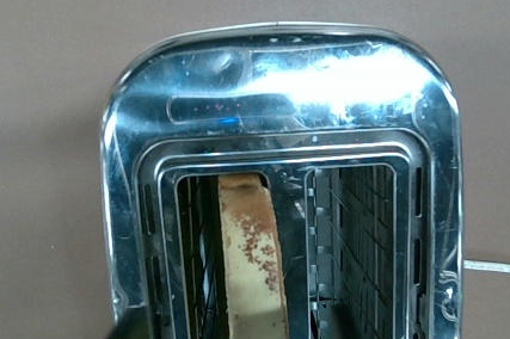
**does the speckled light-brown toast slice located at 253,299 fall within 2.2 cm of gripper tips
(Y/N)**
Y

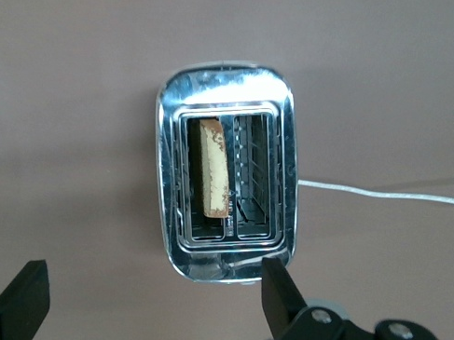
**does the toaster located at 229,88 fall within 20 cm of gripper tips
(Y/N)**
N

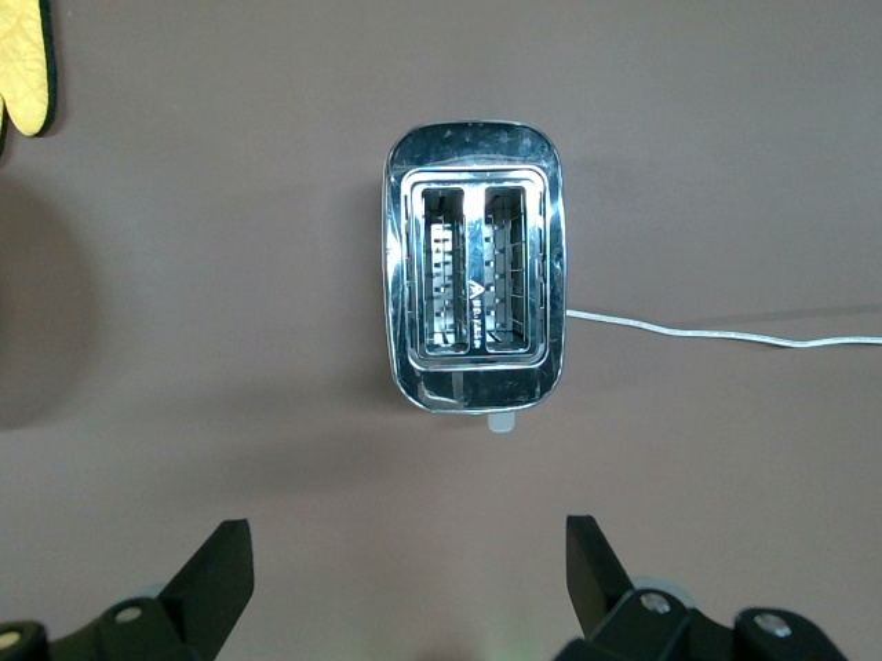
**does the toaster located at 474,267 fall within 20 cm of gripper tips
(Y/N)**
N

